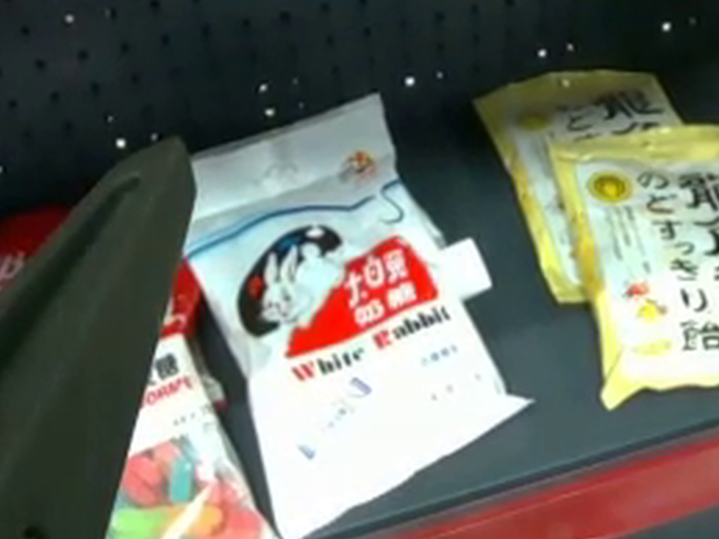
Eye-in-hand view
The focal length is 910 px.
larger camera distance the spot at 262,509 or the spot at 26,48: The spot at 26,48.
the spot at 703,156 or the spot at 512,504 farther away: The spot at 703,156.
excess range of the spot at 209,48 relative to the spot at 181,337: 92 millimeters.
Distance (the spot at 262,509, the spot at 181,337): 93 millimeters.
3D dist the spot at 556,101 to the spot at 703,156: 109 millimeters.
